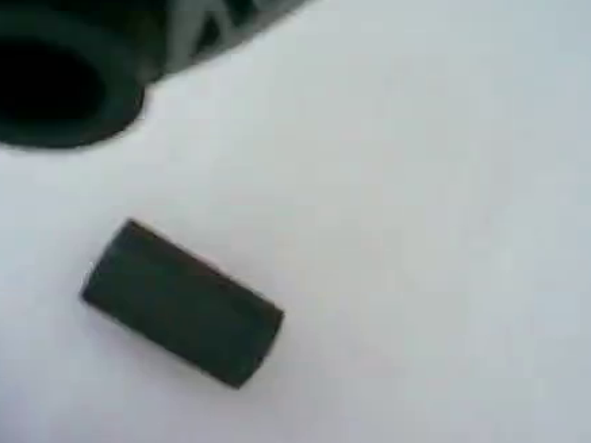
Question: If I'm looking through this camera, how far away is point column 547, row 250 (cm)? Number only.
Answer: 26.9

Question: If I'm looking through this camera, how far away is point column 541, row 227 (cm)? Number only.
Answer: 27.0

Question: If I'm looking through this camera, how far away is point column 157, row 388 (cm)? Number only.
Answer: 27.0

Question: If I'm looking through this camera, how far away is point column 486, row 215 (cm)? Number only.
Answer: 27.1

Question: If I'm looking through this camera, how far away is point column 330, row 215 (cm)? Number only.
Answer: 27.2

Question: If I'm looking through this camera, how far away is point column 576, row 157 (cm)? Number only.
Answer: 27.1

